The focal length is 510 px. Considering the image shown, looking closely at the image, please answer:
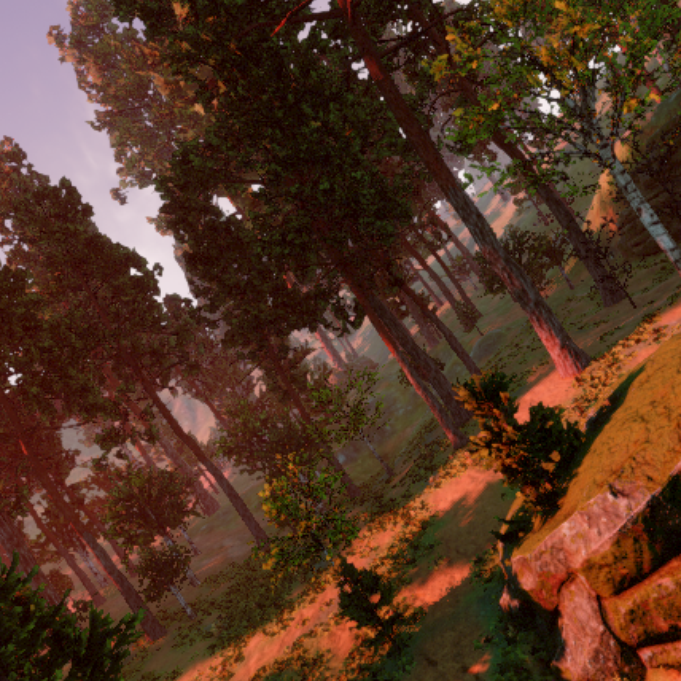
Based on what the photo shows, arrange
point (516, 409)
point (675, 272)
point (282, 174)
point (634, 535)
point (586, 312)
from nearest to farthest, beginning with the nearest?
point (634, 535)
point (516, 409)
point (282, 174)
point (675, 272)
point (586, 312)

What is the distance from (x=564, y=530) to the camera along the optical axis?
402 inches

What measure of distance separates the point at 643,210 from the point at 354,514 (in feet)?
71.8

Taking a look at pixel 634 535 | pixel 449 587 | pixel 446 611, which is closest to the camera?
pixel 634 535

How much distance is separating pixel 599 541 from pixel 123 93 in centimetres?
7287

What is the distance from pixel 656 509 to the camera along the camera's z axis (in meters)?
8.91

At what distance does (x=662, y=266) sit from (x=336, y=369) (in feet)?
158

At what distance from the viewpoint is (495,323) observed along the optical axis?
46882mm

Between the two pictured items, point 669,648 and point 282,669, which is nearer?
point 669,648

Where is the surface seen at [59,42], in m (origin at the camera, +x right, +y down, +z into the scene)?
(-33.99, -35.81, 65.26)

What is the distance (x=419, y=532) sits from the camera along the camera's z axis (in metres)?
20.9

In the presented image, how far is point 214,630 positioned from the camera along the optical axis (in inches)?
964

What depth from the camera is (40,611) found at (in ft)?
49.1

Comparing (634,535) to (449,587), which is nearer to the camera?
(634,535)

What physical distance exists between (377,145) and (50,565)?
236 feet

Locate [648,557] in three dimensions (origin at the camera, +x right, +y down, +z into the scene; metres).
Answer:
(5.74, 4.07, 9.11)

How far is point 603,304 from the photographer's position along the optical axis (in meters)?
31.6

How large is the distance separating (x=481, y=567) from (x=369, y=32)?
94.4 ft

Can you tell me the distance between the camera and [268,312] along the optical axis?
35763 millimetres

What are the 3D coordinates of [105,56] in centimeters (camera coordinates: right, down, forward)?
(-2854, -3426, 6536)

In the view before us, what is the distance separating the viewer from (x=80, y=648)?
46.4ft

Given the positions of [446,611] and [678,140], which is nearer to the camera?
[446,611]

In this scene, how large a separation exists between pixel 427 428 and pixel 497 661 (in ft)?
73.3
